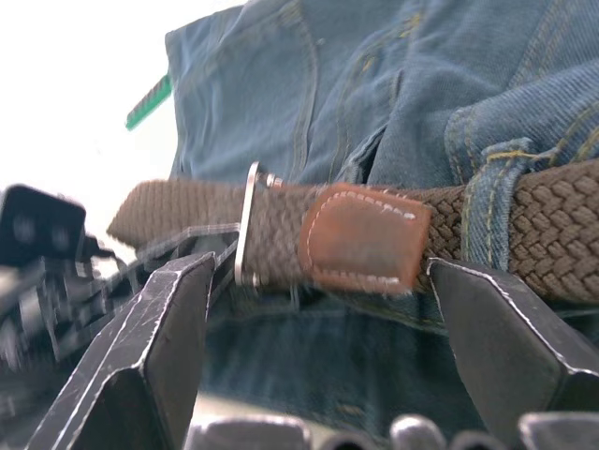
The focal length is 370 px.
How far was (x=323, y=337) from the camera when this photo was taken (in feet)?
0.482

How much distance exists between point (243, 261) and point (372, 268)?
4.5 centimetres

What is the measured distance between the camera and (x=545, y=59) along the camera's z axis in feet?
0.441

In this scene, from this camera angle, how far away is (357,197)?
0.111 metres

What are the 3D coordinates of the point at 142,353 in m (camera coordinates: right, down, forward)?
(-0.026, 0.021, 0.060)

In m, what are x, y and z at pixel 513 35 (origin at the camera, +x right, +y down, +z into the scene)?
(0.088, -0.078, 0.149)

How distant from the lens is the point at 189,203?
16.5 cm

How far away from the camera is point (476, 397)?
8.2cm

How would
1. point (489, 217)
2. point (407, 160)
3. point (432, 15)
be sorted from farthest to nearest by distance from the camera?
point (432, 15), point (407, 160), point (489, 217)

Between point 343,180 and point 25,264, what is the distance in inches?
5.35

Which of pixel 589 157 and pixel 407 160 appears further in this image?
pixel 407 160

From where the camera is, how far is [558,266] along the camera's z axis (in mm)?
90

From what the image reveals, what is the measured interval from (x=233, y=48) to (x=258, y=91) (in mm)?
52

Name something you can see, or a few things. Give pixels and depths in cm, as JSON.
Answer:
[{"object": "silver buckle", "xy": [246, 218], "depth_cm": 12.9}, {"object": "braided belt", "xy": [551, 230], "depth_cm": 9.3}]

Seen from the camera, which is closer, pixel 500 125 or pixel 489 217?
pixel 489 217

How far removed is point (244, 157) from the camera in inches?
10.40

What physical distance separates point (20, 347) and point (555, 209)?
16.8cm

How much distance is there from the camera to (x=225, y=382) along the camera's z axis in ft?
0.553
